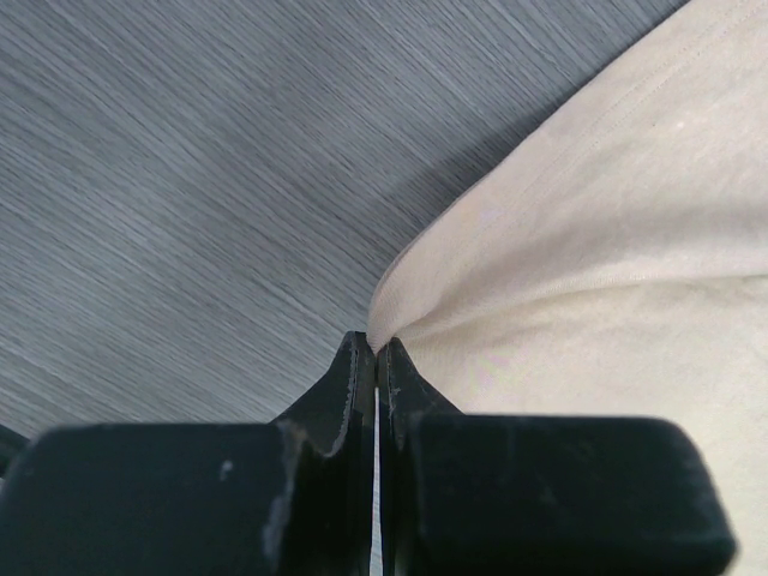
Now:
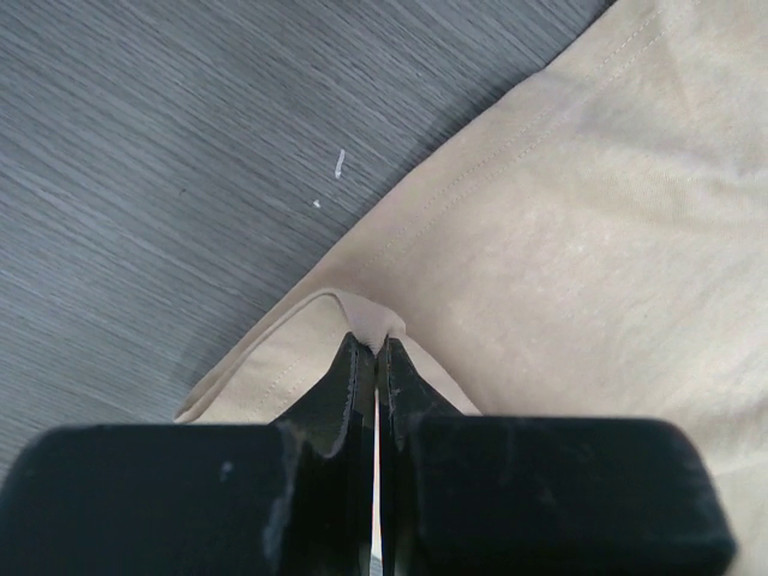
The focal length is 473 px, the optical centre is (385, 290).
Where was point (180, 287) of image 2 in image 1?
[506, 44]
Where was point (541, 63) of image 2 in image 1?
out of view
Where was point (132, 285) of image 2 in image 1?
[467, 33]
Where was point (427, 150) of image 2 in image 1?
out of view
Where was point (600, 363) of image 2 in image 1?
out of view
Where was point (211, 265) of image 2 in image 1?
[538, 27]
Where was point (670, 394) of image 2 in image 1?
out of view
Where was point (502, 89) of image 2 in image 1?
out of view
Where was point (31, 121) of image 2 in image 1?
out of view
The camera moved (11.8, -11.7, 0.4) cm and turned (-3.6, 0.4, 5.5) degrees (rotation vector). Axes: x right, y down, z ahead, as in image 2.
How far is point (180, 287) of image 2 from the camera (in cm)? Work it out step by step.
In image 1: (506, 44)
Lens distortion: small
Without the rotation = (506, 44) rotated by (3.6, -0.4, -5.5) degrees = (480, -5)
Parallax in x = 480 - 180 = 300 px
Pixels from centre = 480 - 385 = 95 px
Depth = (focal length · move right - pixels from centre · move ahead) / parallax = (473 · 11.8 - 95 · 0.4) / 300 = (5581.4 - 38) / 300 = 5543.4 / 300 = 18.5 cm
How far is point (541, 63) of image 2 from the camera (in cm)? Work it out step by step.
In image 1: out of view, so can't triangulate
Depth by eye ≈ 18.4 cm
